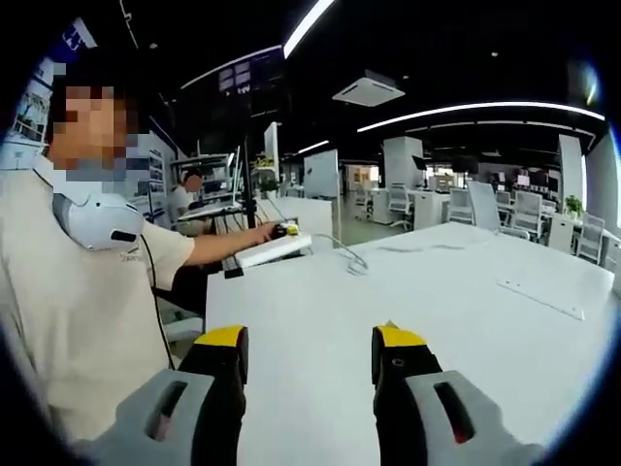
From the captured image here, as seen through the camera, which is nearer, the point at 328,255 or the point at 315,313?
the point at 315,313

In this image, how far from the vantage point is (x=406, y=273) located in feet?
1.48

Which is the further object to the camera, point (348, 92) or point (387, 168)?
point (387, 168)

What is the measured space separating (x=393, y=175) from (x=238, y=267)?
628.5 cm

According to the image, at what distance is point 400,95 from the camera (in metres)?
2.59

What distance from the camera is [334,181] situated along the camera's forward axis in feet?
7.94

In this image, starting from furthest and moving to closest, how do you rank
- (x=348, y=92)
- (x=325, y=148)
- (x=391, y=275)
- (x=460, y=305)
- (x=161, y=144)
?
(x=325, y=148) → (x=161, y=144) → (x=348, y=92) → (x=391, y=275) → (x=460, y=305)

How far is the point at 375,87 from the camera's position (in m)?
2.43

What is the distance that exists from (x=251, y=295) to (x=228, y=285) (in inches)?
3.19

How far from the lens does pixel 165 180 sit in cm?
349.8

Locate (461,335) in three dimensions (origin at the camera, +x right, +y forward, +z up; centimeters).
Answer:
(22.9, 21.9, -15.0)

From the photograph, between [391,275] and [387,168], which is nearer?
[391,275]

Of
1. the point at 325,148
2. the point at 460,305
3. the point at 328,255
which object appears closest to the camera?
the point at 460,305

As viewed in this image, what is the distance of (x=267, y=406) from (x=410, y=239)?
702 millimetres

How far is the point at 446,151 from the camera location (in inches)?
189.23

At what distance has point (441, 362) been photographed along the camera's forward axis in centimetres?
18.4

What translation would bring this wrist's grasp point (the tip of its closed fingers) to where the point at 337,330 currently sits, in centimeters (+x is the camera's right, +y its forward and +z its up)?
(3.0, 15.7, -8.8)

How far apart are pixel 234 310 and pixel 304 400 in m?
0.22

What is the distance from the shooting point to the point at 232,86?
703 mm

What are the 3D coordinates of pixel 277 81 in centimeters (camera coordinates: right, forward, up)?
(-13.8, 66.8, 64.9)

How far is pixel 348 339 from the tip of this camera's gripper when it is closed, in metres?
0.17

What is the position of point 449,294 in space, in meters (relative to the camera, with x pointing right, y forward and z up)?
(0.282, 0.331, -0.118)

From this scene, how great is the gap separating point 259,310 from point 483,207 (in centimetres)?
148.2

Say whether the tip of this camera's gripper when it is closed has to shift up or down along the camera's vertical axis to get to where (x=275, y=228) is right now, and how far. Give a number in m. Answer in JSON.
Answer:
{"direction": "up", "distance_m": 0.082}

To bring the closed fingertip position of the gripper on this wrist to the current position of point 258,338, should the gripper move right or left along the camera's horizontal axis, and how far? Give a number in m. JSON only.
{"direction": "left", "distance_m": 0.087}

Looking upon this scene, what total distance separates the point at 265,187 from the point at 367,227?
2.21 metres

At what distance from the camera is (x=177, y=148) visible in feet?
15.04
